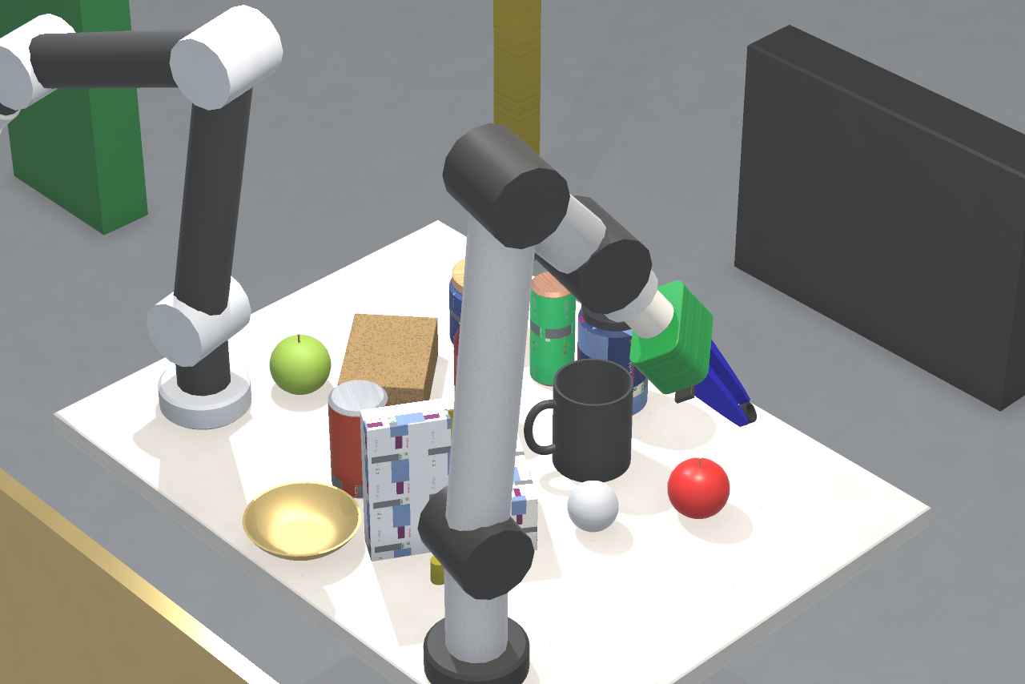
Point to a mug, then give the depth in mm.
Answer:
(588, 420), 2986 mm

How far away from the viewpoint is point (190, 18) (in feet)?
17.070

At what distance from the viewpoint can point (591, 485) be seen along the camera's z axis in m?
2.942

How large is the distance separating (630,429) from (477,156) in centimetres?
66.7

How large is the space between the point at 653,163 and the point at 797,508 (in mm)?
1838

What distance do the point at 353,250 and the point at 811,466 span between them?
162.4cm

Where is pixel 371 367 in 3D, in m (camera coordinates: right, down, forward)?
(-0.163, 0.029, 3.123)

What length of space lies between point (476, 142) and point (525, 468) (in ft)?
1.910

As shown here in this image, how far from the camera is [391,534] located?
2908mm

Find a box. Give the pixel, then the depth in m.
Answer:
(402,472), 2.863 m

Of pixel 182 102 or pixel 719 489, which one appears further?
pixel 182 102

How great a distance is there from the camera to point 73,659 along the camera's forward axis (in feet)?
9.097

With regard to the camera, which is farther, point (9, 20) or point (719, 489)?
point (9, 20)

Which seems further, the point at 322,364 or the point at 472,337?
the point at 322,364

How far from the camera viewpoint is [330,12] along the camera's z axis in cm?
522.3

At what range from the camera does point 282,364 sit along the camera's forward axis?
10.283 ft

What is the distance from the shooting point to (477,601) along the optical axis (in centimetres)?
269.2

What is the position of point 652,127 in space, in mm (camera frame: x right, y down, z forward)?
(253, -387, 4869)

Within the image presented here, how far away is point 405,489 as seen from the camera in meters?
2.878
